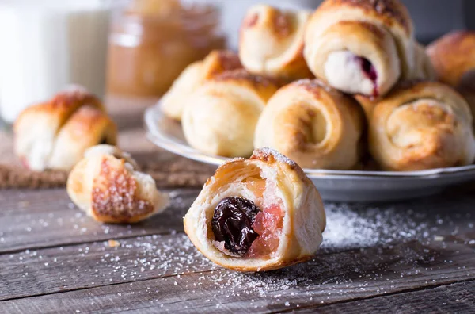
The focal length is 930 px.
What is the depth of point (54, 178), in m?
0.47
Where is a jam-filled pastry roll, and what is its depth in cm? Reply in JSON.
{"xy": [257, 215], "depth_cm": 33.9}
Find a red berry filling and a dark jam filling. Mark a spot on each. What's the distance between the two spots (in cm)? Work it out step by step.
Red berry filling: pixel (267, 231), depth ≈ 33.6 cm
Dark jam filling: pixel (235, 224), depth ≈ 33.7 cm
Difference in the image plane ≈ 1.2 cm
Depth difference = 33.7 - 33.6 = 0.1 cm
Straight-line distance = √(difference in the image plane² + depth difference²) = √(1.2² + 0.1²) = 1.2 cm
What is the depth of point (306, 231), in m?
0.34
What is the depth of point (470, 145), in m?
0.41
